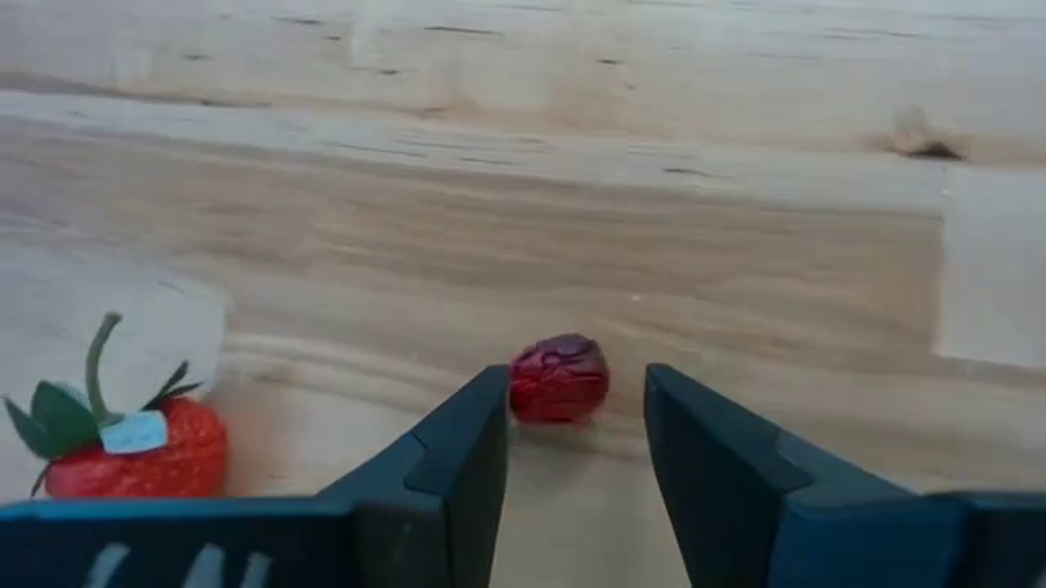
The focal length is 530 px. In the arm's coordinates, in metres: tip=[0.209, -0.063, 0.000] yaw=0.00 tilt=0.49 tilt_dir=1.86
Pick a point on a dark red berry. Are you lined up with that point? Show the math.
Dark red berry: at (559, 379)
Spot straight below the gripper: (585, 386)
Gap right in the image ~ -0.005 m
Gap up in the image ~ 0.001 m
Image right, in the arm's axes = (cos(yaw), sin(yaw)) = (cos(0.00), sin(0.00)) = (1.000, 0.000)
Image up, in the arm's axes = (-sin(yaw), cos(yaw)) = (0.000, 1.000)
Move = gap right * image right + gap up * image up = -0.005 * (1.000, 0.000) + 0.001 * (0.000, 1.000) = (-0.005, 0.001) m
Target = tip + move = (0.209, -0.063) + (-0.005, 0.001) = (0.204, -0.062) m
Distance to move = sqrt((-0.005)**2 + 0.001**2) = 0.005 m
Lined up (within 0.02 m)? 0.005 < 0.02, so yes
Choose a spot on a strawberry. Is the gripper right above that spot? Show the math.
Strawberry: at (123, 449)
Spot straight below the gripper: (585, 386)
Gap right in the image ~ -0.090 m
Gap up in the image ~ -0.013 m
Image right, in the arm's axes = (cos(yaw), sin(yaw)) = (cos(0.00), sin(0.00)) = (1.000, 0.000)
Image up, in the arm's axes = (-sin(yaw), cos(yaw)) = (0.000, 1.000)
Move = gap right * image right + gap up * image up = -0.090 * (1.000, 0.000) + (-0.013) * (0.000, 1.000) = (-0.090, -0.013) m
Target = tip + move = (0.209, -0.063) + (-0.090, -0.013) = (0.119, -0.076) m
Distance to move = sqrt((-0.090)**2 + (-0.013)**2) = 0.091 m
Lined up (within 0.02 m)? 0.091 >= 0.02, so no
